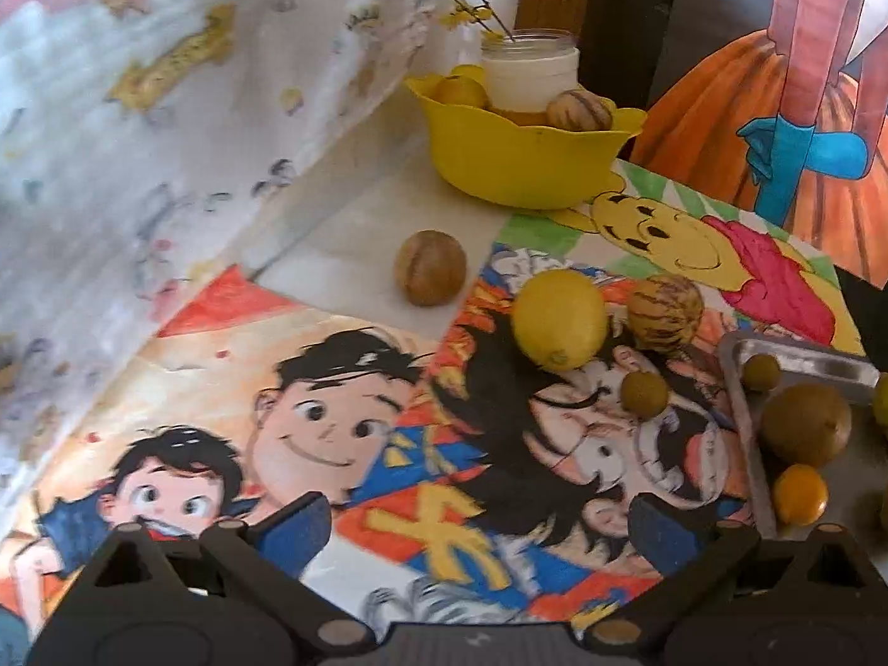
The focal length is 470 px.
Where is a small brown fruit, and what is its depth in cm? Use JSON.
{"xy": [431, 257], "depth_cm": 27.9}
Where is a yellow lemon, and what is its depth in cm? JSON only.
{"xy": [557, 317], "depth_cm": 24.4}
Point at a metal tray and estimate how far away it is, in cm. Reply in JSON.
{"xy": [854, 484], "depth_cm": 23.3}
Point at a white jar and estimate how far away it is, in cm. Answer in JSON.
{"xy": [529, 69], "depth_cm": 30.2}
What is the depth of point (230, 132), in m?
0.19
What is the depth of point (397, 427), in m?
0.23
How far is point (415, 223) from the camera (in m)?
0.36
